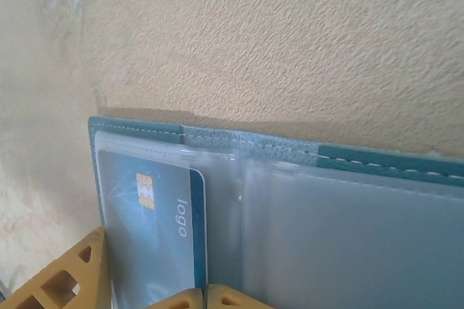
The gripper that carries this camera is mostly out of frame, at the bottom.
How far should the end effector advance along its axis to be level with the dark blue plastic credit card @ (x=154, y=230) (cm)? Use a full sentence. The approach-axis offset between the TCP and the dark blue plastic credit card @ (x=154, y=230) is 2.1 centimeters.
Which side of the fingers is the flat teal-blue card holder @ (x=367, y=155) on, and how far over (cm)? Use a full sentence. Measured sideways from the fingers, the position of the flat teal-blue card holder @ (x=367, y=155) is 3.2 centimeters right.
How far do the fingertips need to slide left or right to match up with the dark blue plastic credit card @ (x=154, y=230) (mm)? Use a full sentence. With respect to the gripper tips, the lateral displacement of the dark blue plastic credit card @ (x=154, y=230) is 18 millimeters left.
